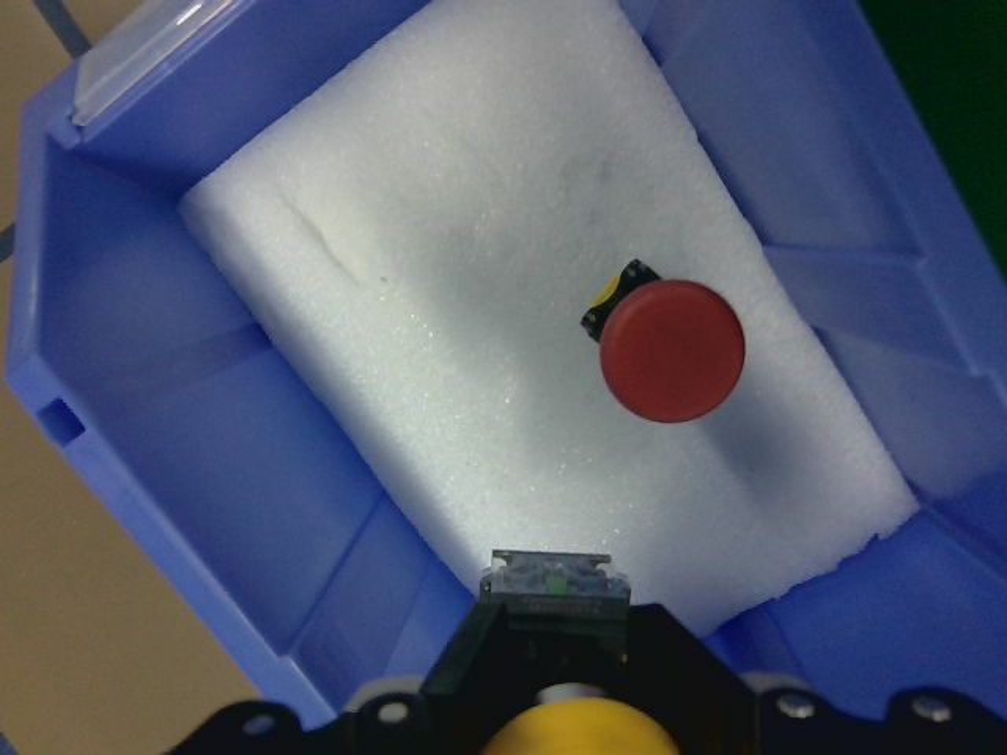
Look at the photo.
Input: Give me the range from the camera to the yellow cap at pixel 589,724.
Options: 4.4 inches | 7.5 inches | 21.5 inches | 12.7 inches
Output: 4.4 inches
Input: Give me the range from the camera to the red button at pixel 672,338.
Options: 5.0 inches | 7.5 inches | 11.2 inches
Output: 7.5 inches
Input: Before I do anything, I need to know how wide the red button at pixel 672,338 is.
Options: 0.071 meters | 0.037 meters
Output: 0.037 meters
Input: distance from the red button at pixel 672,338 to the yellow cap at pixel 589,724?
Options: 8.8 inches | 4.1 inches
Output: 4.1 inches
